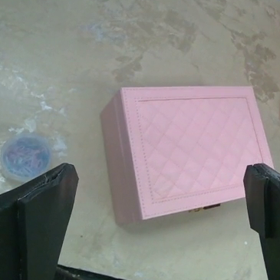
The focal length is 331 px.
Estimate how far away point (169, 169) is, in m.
0.428
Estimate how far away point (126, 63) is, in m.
0.572
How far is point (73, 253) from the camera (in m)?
0.440
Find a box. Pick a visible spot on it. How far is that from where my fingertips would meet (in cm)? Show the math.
Where the fingertips would meet: pixel (165, 170), depth ≈ 14.8 cm
Box: pixel (190, 146), depth ≈ 45.4 cm
Forward = object depth - fingertip depth = 45.4 - 14.8 = 30.6 cm
Right of the fingertips ≈ 1.8 cm
Down from the fingertips ≈ 1.9 cm
Straight-line distance = √(forward² + right² + down²) = √(30.6² + 1.8² + 1.9²) = 30.7 cm
